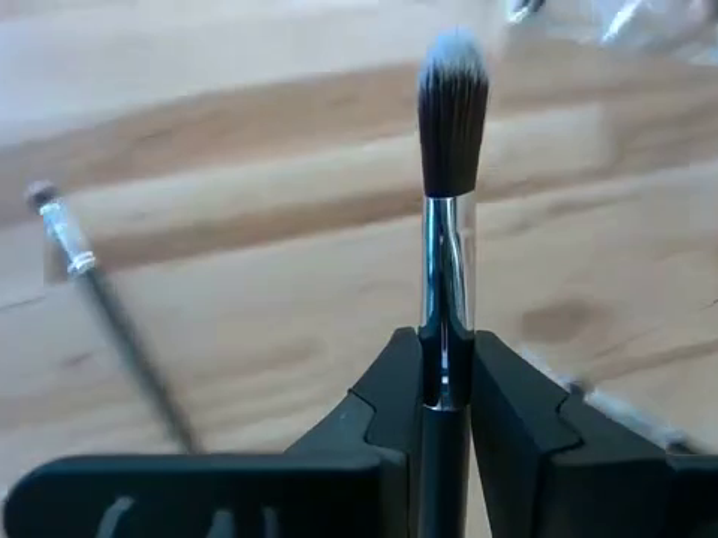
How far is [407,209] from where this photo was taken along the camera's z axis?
232 millimetres

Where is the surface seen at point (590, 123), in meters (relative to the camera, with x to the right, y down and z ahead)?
(0.119, -0.075, 0.238)

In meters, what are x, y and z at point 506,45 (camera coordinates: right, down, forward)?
(0.079, -0.120, 0.253)

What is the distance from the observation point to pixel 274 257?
230 mm

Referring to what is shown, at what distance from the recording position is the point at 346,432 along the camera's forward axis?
2.43 inches

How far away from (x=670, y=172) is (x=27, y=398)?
317 mm

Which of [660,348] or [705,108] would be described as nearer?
[660,348]

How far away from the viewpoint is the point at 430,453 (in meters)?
0.095

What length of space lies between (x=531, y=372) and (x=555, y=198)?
0.564 ft

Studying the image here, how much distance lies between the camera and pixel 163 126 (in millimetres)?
251

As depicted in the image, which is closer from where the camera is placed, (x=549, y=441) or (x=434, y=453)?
(x=549, y=441)

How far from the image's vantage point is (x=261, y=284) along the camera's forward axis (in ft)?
0.746

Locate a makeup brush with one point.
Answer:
(448, 105)

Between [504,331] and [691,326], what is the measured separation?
0.290ft

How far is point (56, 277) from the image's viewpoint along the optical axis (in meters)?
0.234

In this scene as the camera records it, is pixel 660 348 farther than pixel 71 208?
No

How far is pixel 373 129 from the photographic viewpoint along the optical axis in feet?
0.802

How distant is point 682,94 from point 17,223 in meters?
0.339
